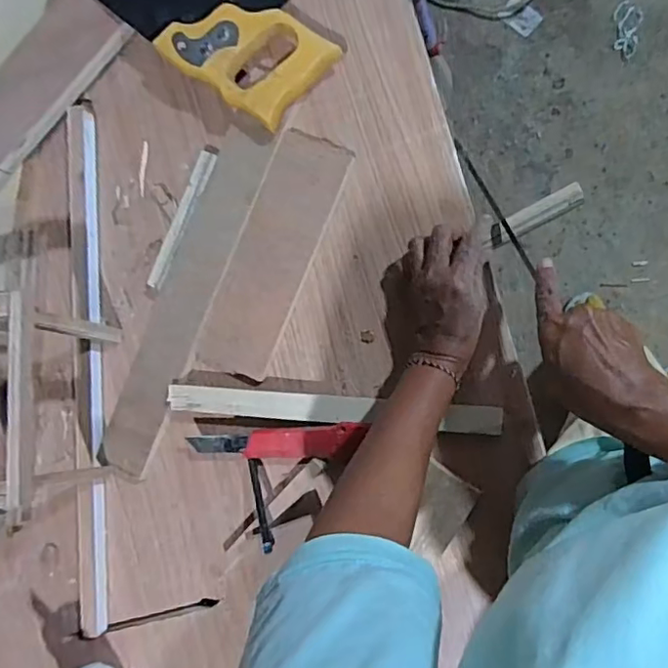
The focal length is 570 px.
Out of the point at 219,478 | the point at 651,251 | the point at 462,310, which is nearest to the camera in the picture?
the point at 462,310

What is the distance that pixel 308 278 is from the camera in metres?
0.54

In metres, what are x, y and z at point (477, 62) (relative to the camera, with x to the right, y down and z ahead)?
(0.319, -0.588, 1.224)

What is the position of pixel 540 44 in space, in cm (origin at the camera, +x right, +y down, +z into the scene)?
(45.0, -62.0, 118.7)

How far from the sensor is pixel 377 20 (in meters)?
0.53

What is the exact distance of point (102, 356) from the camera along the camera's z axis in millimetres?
614

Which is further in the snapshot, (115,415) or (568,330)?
(115,415)

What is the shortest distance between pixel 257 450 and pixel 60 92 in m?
0.40

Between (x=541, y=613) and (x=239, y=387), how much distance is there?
385mm

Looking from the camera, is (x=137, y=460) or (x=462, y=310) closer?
(x=462, y=310)

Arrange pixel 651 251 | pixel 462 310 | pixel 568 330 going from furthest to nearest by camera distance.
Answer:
pixel 651 251
pixel 462 310
pixel 568 330

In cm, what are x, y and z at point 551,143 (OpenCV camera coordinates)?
(46.9, -40.7, 116.5)

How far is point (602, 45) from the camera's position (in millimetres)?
1139

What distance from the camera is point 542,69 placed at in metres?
1.18

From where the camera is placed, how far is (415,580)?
311 millimetres

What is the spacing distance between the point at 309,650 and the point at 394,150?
41.1 cm

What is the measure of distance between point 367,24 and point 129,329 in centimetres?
36.6

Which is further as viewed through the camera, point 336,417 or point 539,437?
point 336,417

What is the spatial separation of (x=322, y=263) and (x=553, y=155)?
33.30 inches

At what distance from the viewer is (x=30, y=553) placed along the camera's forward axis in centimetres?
63.2

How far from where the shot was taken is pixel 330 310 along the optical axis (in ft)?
1.76

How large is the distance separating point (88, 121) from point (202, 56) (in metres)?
0.15

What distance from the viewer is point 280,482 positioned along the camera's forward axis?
545mm
